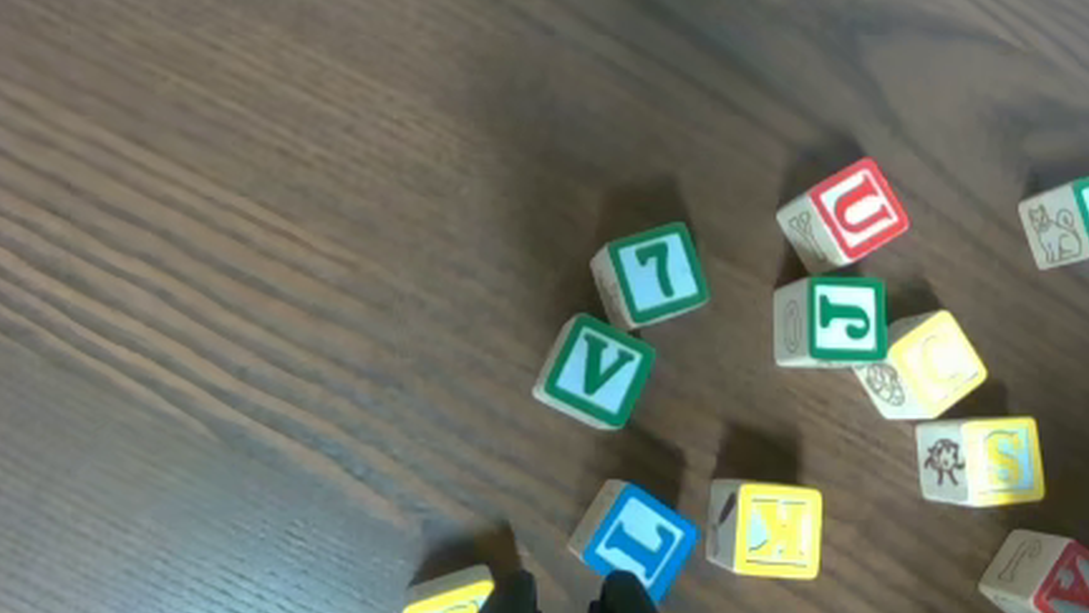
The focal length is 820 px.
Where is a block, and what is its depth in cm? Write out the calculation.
Pixel: (636, 538)
Edges: (589, 512), (679, 567)
Span in the image = √((679 − 589)² + (567 − 512)²) = 105 px
Physical span ≈ 3.5 cm
Depth = focal length × physical span / span in the image = 820 × 3.5 / 105 = 27.3 cm
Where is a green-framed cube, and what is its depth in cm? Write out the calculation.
Pixel: (596, 367)
Edges: (573, 417), (617, 329)
Span in the image = √((617 − 573)² + (417 − 329)²) = 98 px
Physical span ≈ 3.3 cm
Depth = focal length × physical span / span in the image = 820 × 3.3 / 98 = 27.6 cm
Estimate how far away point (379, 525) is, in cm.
28.5
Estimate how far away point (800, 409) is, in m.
0.31
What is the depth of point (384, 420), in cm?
29.0
